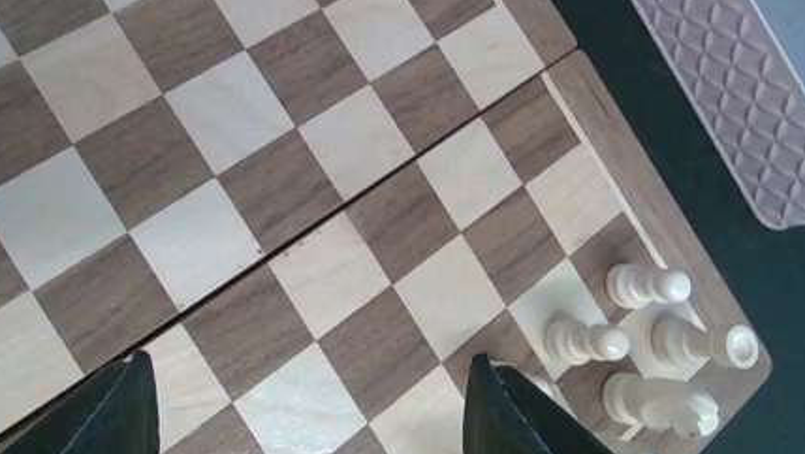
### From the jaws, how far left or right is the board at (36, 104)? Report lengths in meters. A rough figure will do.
0.08 left

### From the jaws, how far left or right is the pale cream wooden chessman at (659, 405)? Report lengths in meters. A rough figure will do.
0.11 right

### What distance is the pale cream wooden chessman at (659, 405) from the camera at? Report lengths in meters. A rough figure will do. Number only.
0.23

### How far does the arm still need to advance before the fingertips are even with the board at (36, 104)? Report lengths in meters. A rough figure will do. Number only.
0.12

